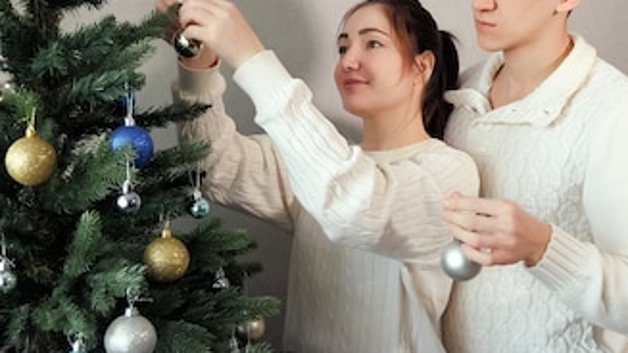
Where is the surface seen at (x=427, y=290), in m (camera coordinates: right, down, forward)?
(0.18, 0.18, 1.32)

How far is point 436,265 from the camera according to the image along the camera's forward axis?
1.23 meters

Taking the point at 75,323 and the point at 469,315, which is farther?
the point at 469,315

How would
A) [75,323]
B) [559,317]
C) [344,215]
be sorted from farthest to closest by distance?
[559,317] → [344,215] → [75,323]

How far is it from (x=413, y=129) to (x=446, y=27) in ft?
1.37

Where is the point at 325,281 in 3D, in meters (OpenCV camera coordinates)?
(0.02, 0.16, 1.32)

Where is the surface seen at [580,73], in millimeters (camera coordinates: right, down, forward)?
(415, -160, 1286)

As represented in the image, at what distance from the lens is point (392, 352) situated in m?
1.27

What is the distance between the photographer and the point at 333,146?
3.60 feet

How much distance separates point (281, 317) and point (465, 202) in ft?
2.52

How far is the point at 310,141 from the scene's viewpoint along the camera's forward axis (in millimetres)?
1097

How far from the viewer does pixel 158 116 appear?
110cm

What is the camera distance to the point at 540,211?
128 cm

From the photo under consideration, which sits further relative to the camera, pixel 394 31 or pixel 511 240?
pixel 394 31

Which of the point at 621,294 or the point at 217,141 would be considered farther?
the point at 217,141

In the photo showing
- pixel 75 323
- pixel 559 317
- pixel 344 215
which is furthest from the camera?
pixel 559 317

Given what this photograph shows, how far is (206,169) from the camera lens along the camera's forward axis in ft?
4.15

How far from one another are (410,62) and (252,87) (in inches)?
13.5

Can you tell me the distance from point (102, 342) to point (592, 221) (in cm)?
71

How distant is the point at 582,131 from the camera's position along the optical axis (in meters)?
1.24

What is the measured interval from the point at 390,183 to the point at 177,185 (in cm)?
29

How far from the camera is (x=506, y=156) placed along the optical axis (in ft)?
4.30

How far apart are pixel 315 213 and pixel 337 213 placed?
39 mm
